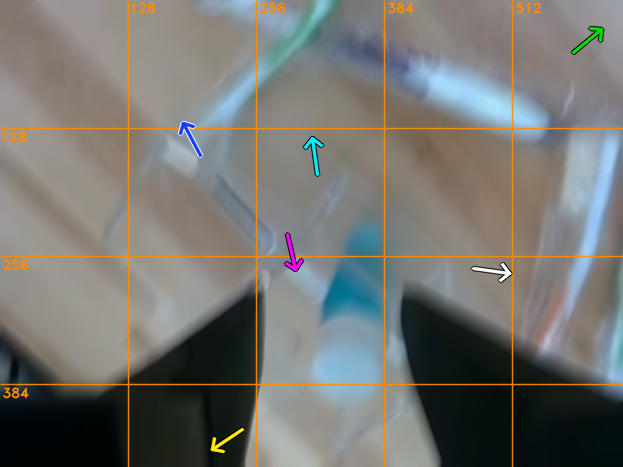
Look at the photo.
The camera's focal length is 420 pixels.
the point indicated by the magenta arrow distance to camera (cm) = 23.2
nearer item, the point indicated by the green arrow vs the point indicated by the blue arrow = point indicated by the green arrow
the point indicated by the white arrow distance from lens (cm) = 20.6
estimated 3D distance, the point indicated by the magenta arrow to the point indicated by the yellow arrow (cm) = 17.0
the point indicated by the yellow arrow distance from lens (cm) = 6.3
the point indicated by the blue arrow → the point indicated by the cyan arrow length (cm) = 6.8
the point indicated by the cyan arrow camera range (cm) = 20.2
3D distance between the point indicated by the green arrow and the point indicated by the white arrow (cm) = 10.6
